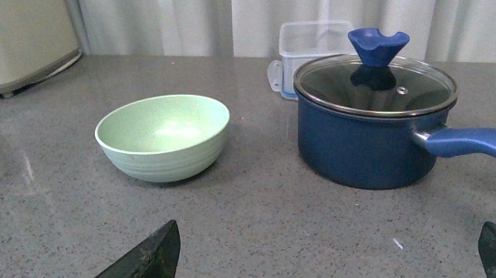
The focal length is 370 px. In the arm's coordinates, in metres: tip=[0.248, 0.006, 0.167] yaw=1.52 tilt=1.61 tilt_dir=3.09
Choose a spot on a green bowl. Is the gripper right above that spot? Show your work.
Green bowl: pixel (163, 136)
Going straight down, the gripper lands: below the picture
Offset right in the picture ≈ -0.167 m
Offset up in the picture ≈ 0.312 m
Picture right, in the arm's axes = (cos(yaw), sin(yaw)) = (cos(1.52), sin(1.52)) = (0.051, 0.999)
Picture up, in the arm's axes = (-sin(yaw), cos(yaw)) = (-0.999, 0.051)
Move = offset right * picture right + offset up * picture up = -0.167 * (0.051, 0.999) + 0.312 * (-0.999, 0.051) = (-0.320, -0.151) m
Goal = tip + move = (0.248, 0.006) + (-0.320, -0.151) = (-0.072, -0.145) m
Length of the move = sqrt((-0.320)^2 + (-0.151)^2) = 0.354 m
Lined up (within 0.02 m)? 0.354 >= 0.02, so no
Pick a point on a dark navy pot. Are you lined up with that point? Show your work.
Dark navy pot: pixel (376, 121)
Going straight down, the gripper lands: below the picture
Offset right in the picture ≈ 0.064 m
Offset up in the picture ≈ 0.217 m
Picture right, in the arm's axes = (cos(yaw), sin(yaw)) = (cos(1.52), sin(1.52)) = (0.051, 0.999)
Picture up, in the arm's axes = (-sin(yaw), cos(yaw)) = (-0.999, 0.051)
Move = offset right * picture right + offset up * picture up = 0.064 * (0.051, 0.999) + 0.217 * (-0.999, 0.051) = (-0.214, 0.075) m
Goal = tip + move = (0.248, 0.006) + (-0.214, 0.075) = (0.034, 0.081) m
Length of the move = sqrt((-0.214)^2 + 0.075^2) = 0.227 m
Lined up (within 0.02 m)? 0.227 >= 0.02, so no
